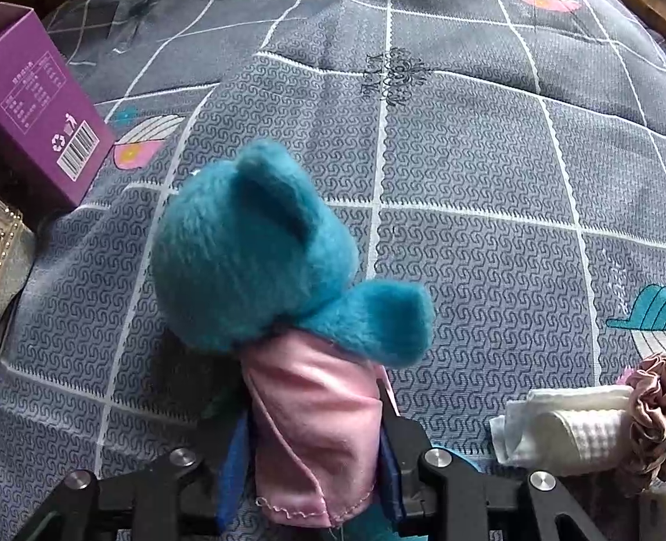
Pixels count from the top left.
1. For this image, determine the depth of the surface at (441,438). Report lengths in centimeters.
11.4 cm
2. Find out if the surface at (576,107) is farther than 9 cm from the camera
yes
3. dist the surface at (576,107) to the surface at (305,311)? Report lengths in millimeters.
235 mm
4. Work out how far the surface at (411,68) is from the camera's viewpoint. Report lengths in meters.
0.203 m
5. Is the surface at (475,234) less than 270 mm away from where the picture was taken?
yes
